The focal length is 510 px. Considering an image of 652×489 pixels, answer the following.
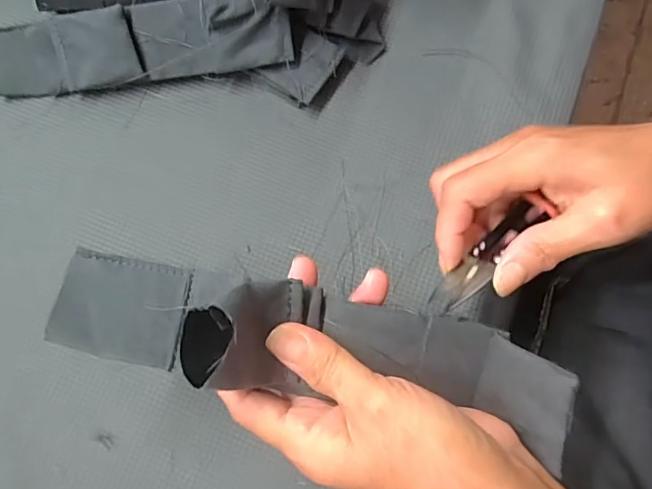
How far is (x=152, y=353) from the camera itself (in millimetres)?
216

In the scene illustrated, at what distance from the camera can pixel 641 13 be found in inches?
51.96

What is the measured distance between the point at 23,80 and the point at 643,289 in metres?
0.40

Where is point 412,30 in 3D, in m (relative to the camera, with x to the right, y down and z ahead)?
(0.059, -0.147, 0.351)

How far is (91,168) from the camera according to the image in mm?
340

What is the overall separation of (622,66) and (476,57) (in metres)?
1.18

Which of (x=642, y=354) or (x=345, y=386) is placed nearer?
(x=345, y=386)

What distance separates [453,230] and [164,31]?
0.23 meters

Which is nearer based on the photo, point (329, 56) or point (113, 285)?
point (113, 285)

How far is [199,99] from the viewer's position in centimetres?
34.3

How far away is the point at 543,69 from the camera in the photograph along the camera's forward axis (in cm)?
35.1

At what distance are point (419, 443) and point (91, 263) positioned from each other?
0.508 ft

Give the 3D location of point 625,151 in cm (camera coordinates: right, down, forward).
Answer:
(12.5, -3.9, 21.7)

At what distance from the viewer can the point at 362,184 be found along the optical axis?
1.075ft

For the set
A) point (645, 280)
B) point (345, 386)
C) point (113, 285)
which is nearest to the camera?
point (345, 386)

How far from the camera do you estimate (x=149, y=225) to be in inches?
13.03

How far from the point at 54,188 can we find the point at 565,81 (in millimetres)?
353

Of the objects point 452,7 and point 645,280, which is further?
point 452,7

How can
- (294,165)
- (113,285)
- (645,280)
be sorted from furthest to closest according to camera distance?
1. (294,165)
2. (645,280)
3. (113,285)

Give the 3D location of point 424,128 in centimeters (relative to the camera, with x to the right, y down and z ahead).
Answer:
(6.7, -7.9, 34.6)

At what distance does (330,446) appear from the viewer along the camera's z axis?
0.19 m

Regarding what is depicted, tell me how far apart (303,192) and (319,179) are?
0.01m

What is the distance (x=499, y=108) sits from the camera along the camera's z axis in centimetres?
34.9
